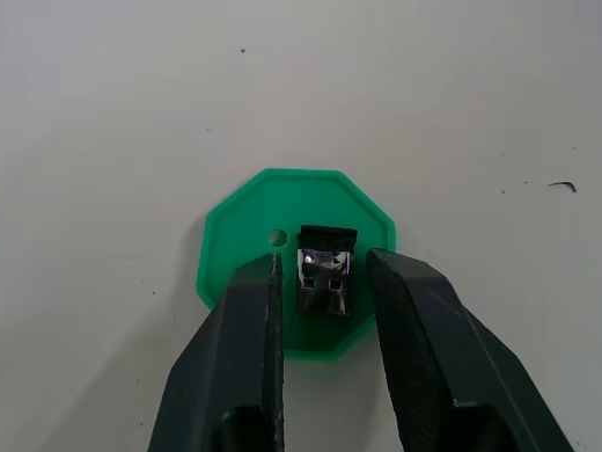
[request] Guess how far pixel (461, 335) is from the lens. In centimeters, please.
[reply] 7cm.
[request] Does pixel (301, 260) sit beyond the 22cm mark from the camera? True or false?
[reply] False.
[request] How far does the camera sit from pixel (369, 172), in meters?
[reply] 0.12m.
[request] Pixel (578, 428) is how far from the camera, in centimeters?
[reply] 9cm.
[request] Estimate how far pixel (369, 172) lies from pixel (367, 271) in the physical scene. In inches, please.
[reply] 1in.
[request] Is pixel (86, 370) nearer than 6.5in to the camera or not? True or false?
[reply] True.
